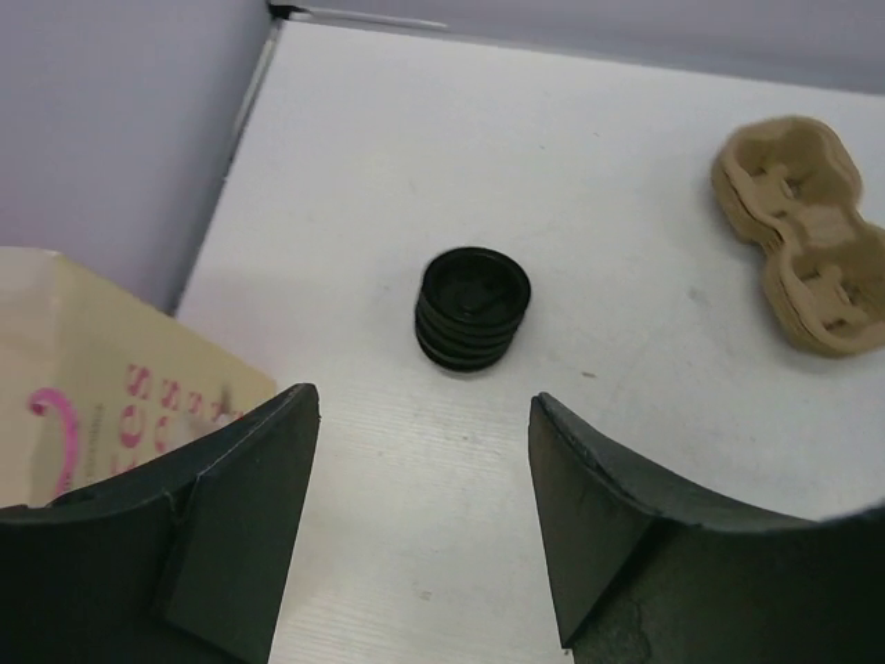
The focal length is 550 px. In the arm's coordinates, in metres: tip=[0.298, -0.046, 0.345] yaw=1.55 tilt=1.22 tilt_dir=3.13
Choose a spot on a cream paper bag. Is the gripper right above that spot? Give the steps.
Cream paper bag: pixel (105, 381)
Where the gripper would land: (449, 488)
Gap right in the picture ≈ -0.163 m
Gap up in the picture ≈ 0.033 m
Picture right, in the arm's axes = (cos(yaw), sin(yaw)) = (cos(1.55), sin(1.55)) = (0.021, 1.000)
Picture up, in the arm's axes = (-sin(yaw), cos(yaw)) = (-1.000, 0.021)
Move = gap right × picture right + gap up × picture up = -0.163 × (0.021, 1.000) + 0.033 × (-1.000, 0.021) = (-0.036, -0.162) m
Target = tip + move = (0.298, -0.046) + (-0.036, -0.162) = (0.262, -0.208) m
Distance to move = √((-0.036)² + (-0.162)²) = 0.166 m
Lined up (within 0.02 m)? 0.166 ≥ 0.02, so no
